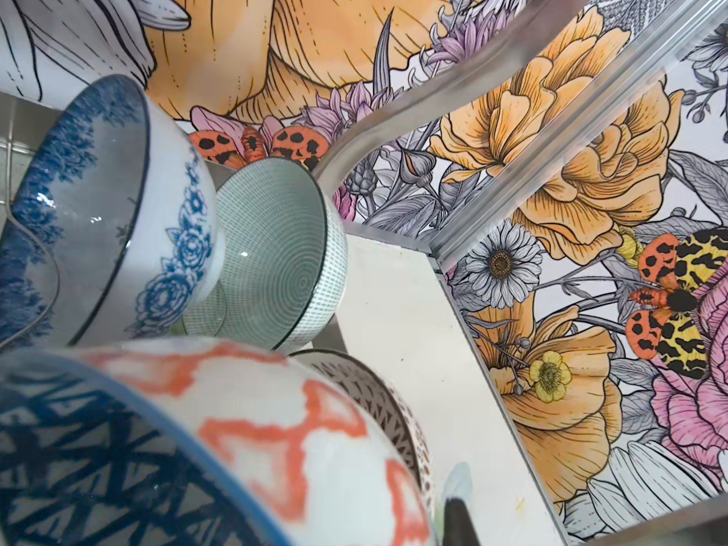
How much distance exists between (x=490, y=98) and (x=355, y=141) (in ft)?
0.786

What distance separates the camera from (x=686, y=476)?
1.172ft

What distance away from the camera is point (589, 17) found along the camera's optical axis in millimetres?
382

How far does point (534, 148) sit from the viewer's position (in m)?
0.501

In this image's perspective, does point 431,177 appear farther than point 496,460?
Yes

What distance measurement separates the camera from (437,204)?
0.549 m

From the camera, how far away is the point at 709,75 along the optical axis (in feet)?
1.268

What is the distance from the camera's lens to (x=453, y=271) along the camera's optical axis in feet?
2.028

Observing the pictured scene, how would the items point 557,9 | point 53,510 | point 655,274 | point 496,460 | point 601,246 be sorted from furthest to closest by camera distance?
point 601,246, point 655,274, point 496,460, point 557,9, point 53,510

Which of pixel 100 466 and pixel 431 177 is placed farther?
pixel 431 177

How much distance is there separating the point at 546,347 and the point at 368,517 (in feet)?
1.651

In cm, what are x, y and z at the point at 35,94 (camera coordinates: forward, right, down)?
(30.4, -21.4, -11.0)

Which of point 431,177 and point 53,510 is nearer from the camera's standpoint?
point 53,510

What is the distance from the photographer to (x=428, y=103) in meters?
0.223

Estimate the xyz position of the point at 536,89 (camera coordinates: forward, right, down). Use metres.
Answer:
(0.436, 0.204, -0.199)

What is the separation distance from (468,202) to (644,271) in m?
0.254

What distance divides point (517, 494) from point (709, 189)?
37.5cm

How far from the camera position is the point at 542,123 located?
484 mm

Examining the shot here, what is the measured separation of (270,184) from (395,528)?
0.670 ft

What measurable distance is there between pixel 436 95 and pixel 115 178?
17.3cm

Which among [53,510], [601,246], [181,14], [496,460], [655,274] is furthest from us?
[601,246]

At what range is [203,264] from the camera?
0.578 ft

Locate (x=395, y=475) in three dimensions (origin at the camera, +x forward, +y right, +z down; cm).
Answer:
(6.8, 0.6, 3.5)
